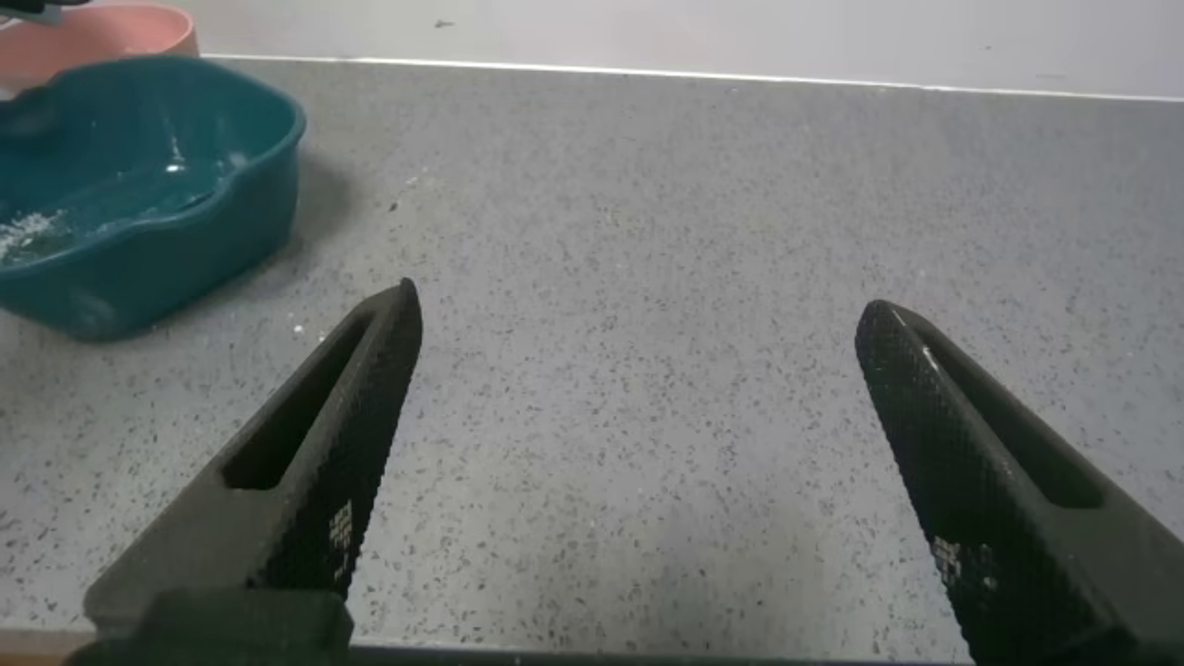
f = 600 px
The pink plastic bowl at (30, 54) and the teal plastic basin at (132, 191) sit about 6.9 inches from each other.
